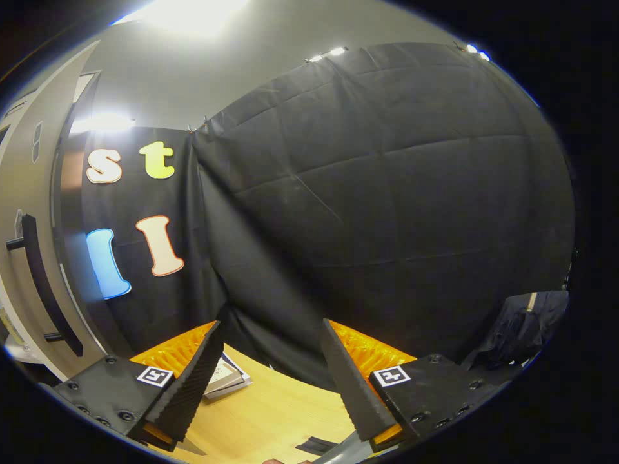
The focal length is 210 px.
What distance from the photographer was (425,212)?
19.09 inches

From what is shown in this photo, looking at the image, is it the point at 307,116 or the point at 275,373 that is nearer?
the point at 275,373

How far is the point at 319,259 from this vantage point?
26.01 inches

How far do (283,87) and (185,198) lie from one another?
0.806 meters

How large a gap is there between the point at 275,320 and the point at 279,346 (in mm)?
175

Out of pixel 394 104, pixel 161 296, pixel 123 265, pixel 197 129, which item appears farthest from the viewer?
pixel 197 129

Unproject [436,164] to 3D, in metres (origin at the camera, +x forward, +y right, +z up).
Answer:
(0.446, 0.350, 0.202)

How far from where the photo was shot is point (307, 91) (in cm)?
61.2

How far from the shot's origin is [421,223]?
1.620 ft

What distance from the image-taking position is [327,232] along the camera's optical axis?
631mm

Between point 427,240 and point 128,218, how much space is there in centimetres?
111.3

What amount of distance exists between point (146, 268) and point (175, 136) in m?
0.931

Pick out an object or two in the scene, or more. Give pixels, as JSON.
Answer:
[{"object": "wooden table", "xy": [271, 419]}, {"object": "black bar handle", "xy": [43, 283]}]

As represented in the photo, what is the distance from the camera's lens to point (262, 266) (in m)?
0.782

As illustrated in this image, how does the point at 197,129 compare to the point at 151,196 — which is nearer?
the point at 151,196

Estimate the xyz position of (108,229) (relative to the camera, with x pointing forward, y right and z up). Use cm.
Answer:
(49.6, -75.4, 1.7)

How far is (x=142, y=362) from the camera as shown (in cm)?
5.6

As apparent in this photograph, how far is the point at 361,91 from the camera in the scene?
20.11 inches
